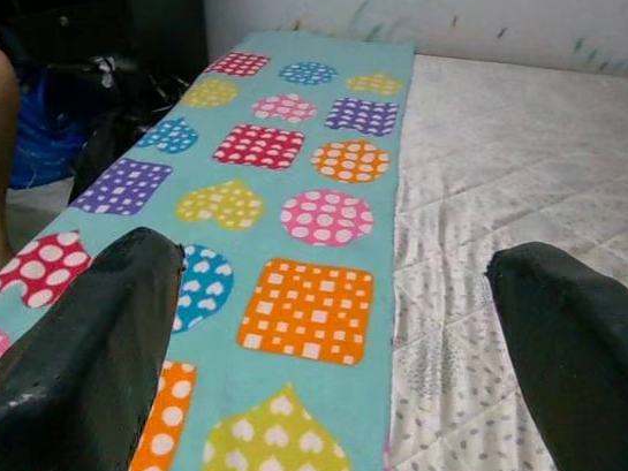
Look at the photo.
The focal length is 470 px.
How far off is point (75, 46) from whoever took this picture in mm? Reply in plain English.

Approximately 1017 mm.

depth of point (535, 453)
[mm] Reply in plain English.

Roughly 409 mm from the viewpoint.

Please report the distance between the lens and point (301, 412). [mm] Reply in plain English.

Estimated at 423 mm.

Tell me the distance from the viewpoint to point (60, 234). [mm] Reply in plain English.

I'd estimate 595 mm.

Please tell me the depth of point (145, 401) as seen from the camera. [mm] Reply in plain English.

The depth is 80 mm.

Would you say point (240, 416) lies more than 700 mm from where the camera is? Answer yes or no.

No

Camera distance of point (288, 261) in mm? Reply in plain English.

576 mm from the camera.

